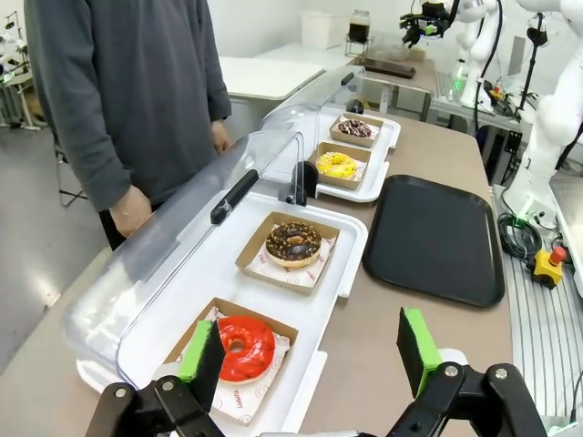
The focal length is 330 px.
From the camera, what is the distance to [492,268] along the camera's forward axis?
21.47 inches

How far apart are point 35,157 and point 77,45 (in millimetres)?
3161

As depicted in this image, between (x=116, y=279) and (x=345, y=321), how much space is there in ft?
1.044

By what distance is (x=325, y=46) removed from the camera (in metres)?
1.996

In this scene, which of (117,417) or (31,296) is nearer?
(117,417)

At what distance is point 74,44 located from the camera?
0.413 meters

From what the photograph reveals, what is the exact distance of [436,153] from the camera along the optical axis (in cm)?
87.8

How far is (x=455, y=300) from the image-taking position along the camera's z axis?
487mm

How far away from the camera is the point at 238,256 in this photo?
554mm

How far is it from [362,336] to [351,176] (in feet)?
1.293

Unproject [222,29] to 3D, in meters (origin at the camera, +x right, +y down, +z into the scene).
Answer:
(-0.407, -1.153, 1.703)

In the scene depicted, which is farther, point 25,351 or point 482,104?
point 482,104

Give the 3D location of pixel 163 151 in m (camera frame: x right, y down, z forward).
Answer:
(-0.275, -0.155, 0.665)

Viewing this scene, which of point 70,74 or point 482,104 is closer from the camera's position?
point 70,74

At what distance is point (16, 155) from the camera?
105.75 inches

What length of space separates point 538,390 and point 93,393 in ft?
2.613

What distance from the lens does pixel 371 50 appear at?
2041mm

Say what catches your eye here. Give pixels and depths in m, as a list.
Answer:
- black tray (435, 238): 0.604 m
- yellow donut (337, 165): 0.746 m
